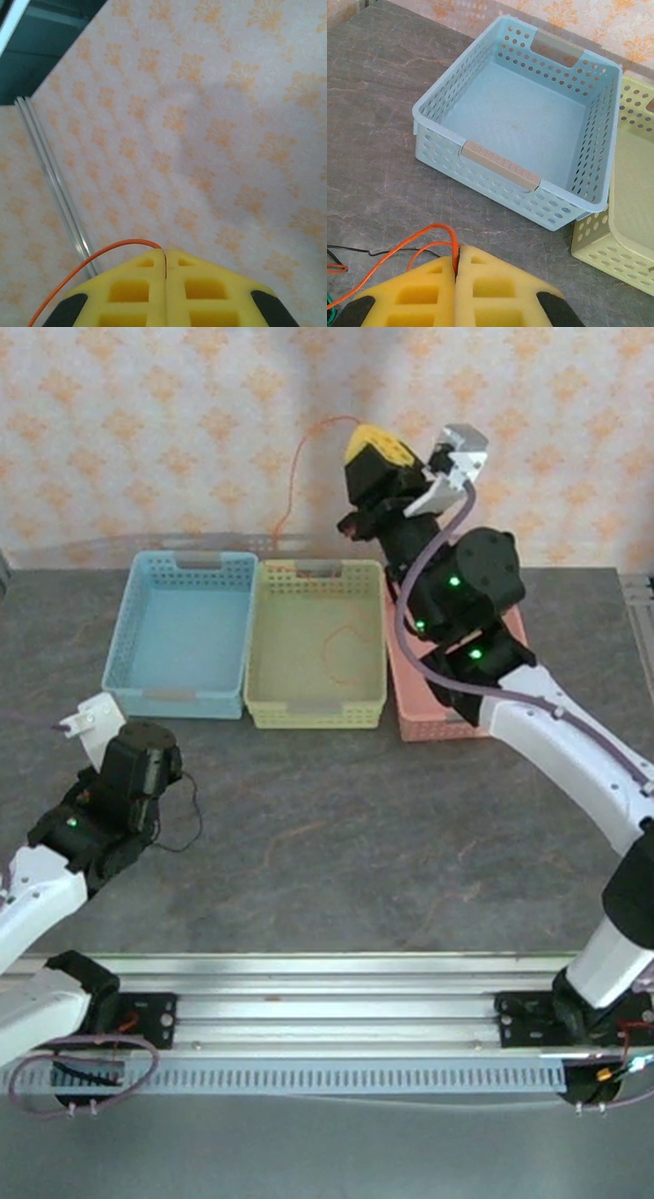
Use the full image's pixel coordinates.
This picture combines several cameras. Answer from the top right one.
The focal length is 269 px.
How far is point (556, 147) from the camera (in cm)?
39.7
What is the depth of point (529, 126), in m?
0.41
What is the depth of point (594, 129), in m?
0.37
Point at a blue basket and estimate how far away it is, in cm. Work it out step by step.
Location: (511, 184)
Opposite edges: (444, 73), (612, 162)
Size in the image = sqrt((612 - 444)^2 + (162 - 73)^2) = 190 px
Actual size ≈ 21.0 cm
Distance = focal length * actual size / size in the image = 269 * 21.0 / 190 = 29.7 cm
